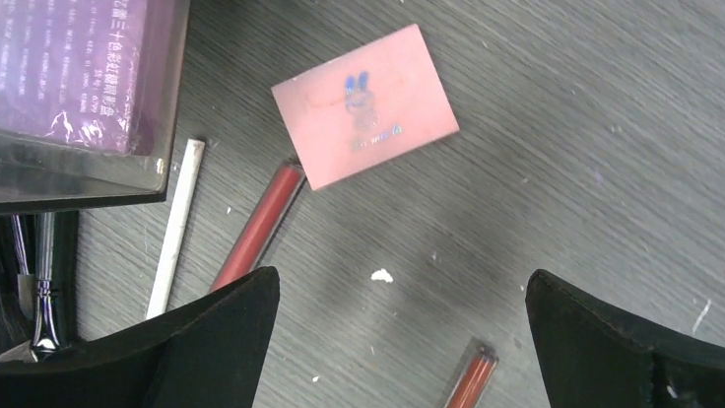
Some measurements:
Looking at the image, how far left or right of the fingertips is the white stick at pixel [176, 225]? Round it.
Close to 0.11 m left.

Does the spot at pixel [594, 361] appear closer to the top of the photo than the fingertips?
No.

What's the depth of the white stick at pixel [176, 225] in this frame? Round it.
Estimated at 0.21 m.

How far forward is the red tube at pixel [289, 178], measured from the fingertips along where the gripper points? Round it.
Estimated 0.06 m.

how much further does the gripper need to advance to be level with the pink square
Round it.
About 0.08 m along the axis.

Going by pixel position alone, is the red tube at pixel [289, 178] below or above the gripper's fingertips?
In the picture, the red tube at pixel [289, 178] is above the gripper's fingertips.

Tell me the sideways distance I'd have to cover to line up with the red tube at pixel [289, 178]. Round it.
Roughly 0.05 m left.

